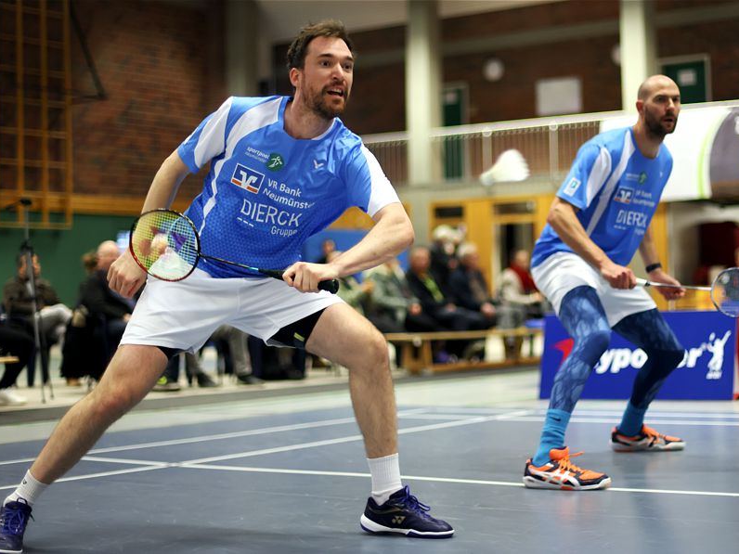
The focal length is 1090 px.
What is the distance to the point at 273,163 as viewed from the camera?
388 cm

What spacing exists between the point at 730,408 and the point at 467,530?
5.27m

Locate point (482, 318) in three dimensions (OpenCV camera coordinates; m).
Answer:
(1.46, 0.54, 14.06)

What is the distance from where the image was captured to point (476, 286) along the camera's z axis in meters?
14.7

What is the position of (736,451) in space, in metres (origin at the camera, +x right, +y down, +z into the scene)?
(2.04, 0.97, 6.02)

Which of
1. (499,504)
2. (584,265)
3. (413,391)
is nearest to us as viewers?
(499,504)

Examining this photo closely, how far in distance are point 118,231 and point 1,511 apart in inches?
774

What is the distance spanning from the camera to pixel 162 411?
367 inches

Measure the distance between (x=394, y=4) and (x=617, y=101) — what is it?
5711 millimetres

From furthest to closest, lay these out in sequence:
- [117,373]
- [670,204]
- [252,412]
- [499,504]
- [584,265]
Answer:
[670,204]
[252,412]
[584,265]
[499,504]
[117,373]

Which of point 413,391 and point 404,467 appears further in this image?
point 413,391

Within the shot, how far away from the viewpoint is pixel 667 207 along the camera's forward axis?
2069cm

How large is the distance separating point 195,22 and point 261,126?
22.3m

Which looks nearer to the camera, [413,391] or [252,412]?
[252,412]

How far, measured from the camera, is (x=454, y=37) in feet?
90.1

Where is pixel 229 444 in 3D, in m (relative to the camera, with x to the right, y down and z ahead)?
(-0.88, 1.05, 6.85)

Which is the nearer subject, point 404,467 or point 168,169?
point 168,169

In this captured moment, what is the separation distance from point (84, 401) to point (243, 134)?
3.57ft

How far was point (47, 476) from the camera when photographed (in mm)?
3681

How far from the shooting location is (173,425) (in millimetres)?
8127

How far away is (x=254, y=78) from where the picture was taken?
25736 mm

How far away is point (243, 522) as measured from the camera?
4.12 metres

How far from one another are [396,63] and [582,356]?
23.9 m
